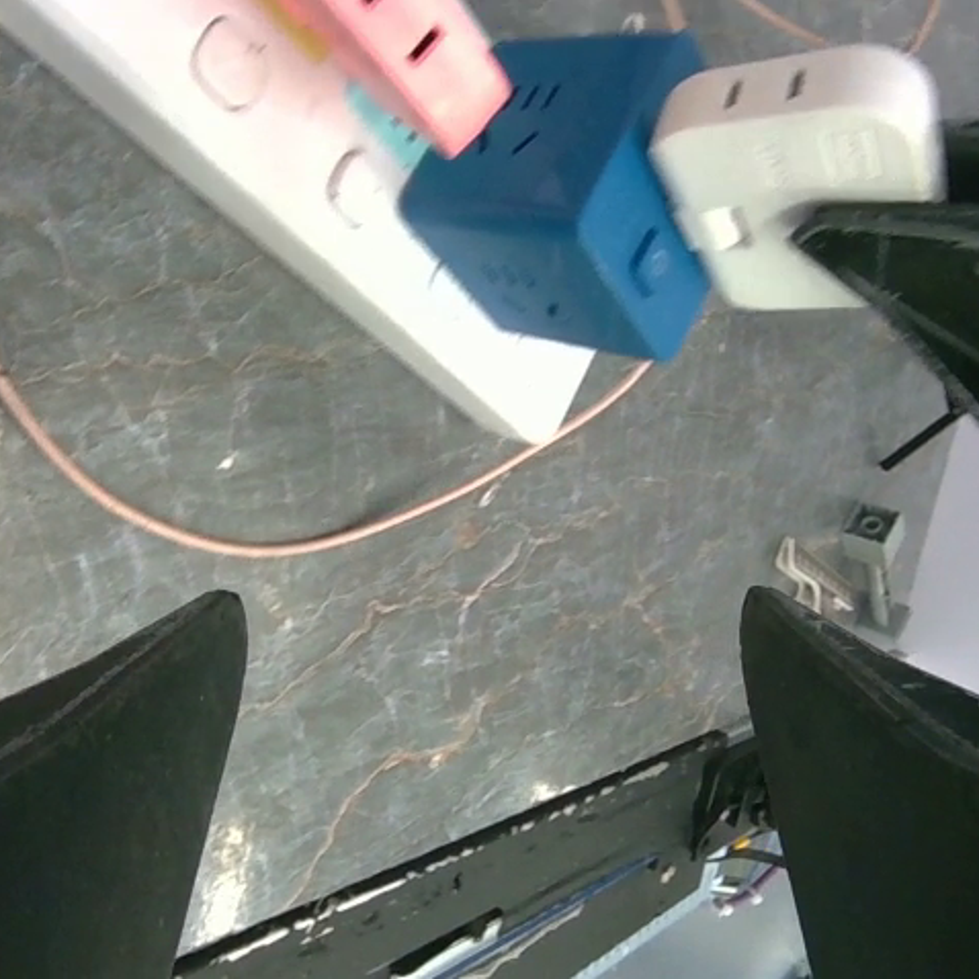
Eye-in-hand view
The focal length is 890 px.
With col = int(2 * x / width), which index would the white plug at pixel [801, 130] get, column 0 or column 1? column 1
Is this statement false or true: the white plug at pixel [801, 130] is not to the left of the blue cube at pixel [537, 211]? true
